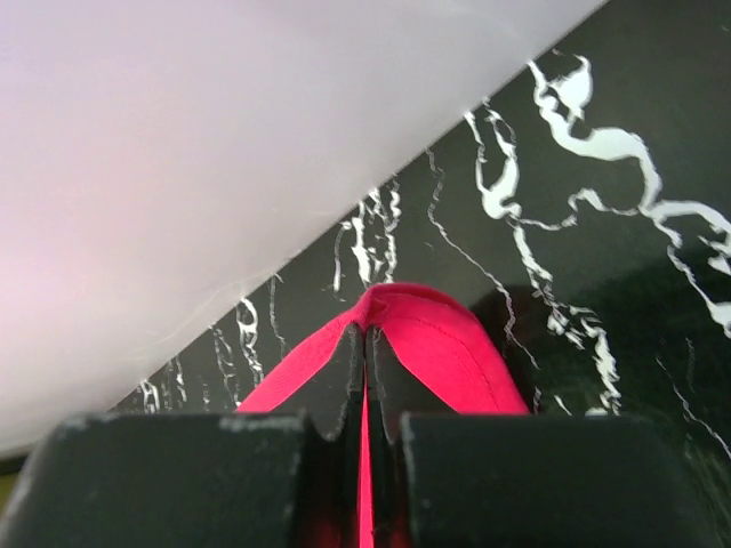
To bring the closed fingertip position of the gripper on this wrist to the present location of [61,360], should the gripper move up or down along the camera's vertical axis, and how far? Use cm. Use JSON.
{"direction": "down", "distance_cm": 4.4}

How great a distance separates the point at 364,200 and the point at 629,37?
0.141 meters

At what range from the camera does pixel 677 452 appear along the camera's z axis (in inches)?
5.86

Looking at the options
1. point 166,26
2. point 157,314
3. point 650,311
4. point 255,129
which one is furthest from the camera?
point 157,314

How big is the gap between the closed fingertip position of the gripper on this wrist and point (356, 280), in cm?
10.9

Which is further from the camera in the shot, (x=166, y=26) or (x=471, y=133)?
(x=471, y=133)

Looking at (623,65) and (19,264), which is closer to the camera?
(623,65)

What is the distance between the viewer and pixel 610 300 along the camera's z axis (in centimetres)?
16.4

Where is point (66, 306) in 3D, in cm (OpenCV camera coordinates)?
(-18.0, 1.6, 26.3)

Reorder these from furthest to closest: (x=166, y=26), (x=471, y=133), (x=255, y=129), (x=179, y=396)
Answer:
(x=179, y=396)
(x=471, y=133)
(x=255, y=129)
(x=166, y=26)

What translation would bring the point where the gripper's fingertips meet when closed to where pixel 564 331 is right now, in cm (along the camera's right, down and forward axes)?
(7.8, 0.1, 2.6)

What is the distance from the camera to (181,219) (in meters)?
0.218

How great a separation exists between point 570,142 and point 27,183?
0.206 meters

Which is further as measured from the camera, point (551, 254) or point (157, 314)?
point (157, 314)

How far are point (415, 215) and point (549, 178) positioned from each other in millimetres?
70

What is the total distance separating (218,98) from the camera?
15.6cm

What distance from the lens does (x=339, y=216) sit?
267 mm

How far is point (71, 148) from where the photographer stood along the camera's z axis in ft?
0.506

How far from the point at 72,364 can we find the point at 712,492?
417 millimetres

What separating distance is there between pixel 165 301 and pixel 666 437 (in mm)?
289

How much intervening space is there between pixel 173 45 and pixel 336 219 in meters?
0.148

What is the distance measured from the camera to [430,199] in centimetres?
22.2

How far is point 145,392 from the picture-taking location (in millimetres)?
478

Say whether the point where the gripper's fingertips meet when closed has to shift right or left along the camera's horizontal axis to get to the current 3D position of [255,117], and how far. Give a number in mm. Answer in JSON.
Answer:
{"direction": "left", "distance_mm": 42}

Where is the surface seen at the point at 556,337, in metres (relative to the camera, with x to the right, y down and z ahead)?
(0.074, 0.023, 0.177)

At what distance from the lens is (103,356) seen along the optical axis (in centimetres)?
36.6

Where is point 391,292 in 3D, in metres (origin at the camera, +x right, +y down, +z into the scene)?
(0.008, 0.005, 0.168)
